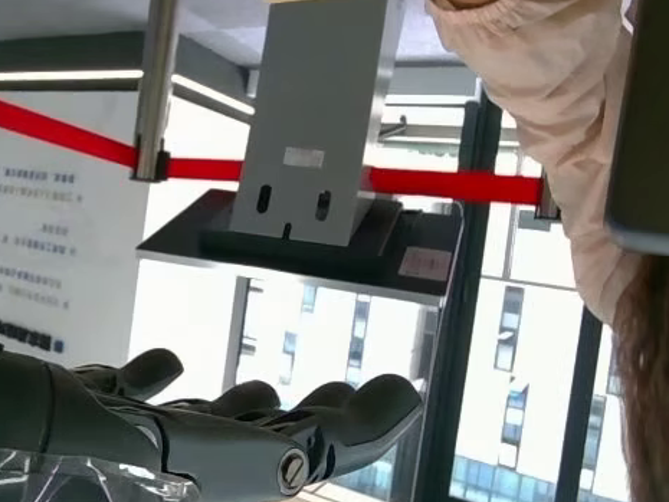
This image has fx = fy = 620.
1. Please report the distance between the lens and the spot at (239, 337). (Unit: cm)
It's roughly 420.8 centimetres from the lens.
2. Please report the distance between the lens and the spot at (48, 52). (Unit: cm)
It's roughly 345.8 centimetres from the lens.
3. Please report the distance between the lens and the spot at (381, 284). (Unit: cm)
It's roughly 95.4 centimetres from the lens.
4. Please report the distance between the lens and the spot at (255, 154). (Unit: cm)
It's roughly 104.3 centimetres from the lens.
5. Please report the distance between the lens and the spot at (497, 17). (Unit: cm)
It's roughly 46.8 centimetres from the lens.
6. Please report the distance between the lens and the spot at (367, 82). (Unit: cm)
It's roughly 100.7 centimetres from the lens.
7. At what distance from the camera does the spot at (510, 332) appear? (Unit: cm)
364.2 centimetres.
